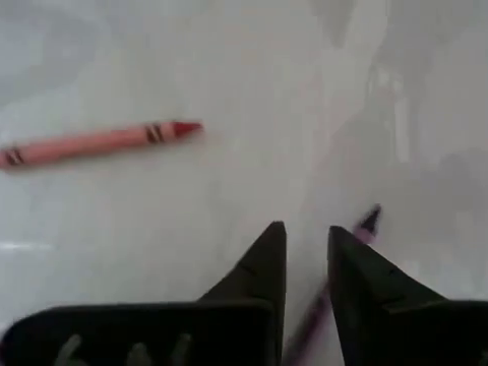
If the image were mirrored left-to-right, which side would the red crayon at pixel (89,144) be on relative to the purple crayon at pixel (368,220), left or right?
right

Listing the purple crayon at pixel (368,220) and the red crayon at pixel (89,144) by position from left to right, someone accidentally reversed the order. Which ended up first, the red crayon at pixel (89,144) or the purple crayon at pixel (368,220)?
the purple crayon

